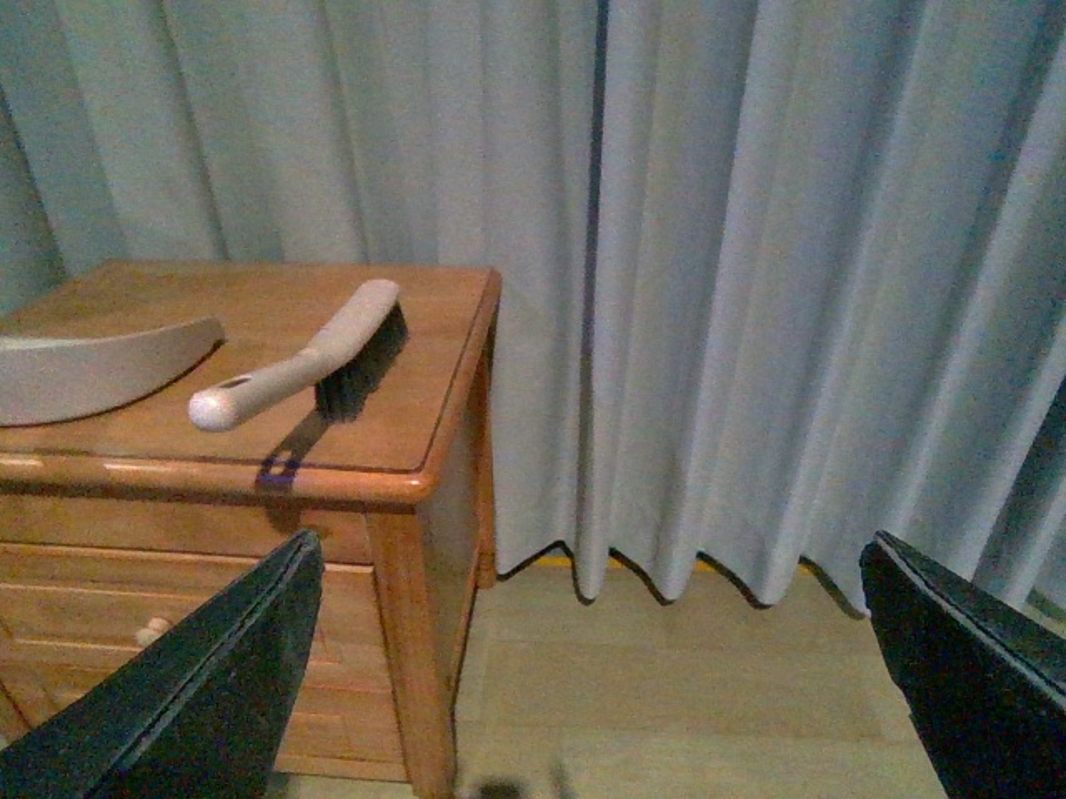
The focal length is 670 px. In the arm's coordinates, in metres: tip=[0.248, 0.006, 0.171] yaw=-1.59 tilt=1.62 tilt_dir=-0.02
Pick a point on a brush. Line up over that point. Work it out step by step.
Brush: at (292, 368)
Spot straight below the gripper: below the image
Gap right in the image ~ -0.161 m
Gap up in the image ~ 0.295 m
Image right, in the arm's axes = (cos(yaw), sin(yaw)) = (cos(-1.59), sin(-1.59)) = (-0.019, -1.000)
Image up, in the arm's axes = (-sin(yaw), cos(yaw)) = (1.000, -0.019)
Move = gap right * image right + gap up * image up = -0.161 * (-0.019, -1.000) + 0.295 * (1.000, -0.019) = (0.298, 0.155) m
Target = tip + move = (0.248, 0.006) + (0.298, 0.155) = (0.546, 0.161) m
Length of the move = sqrt(0.298**2 + 0.155**2) = 0.336 m
Lined up already (within 0.02 m)? 0.336 >= 0.02, so no
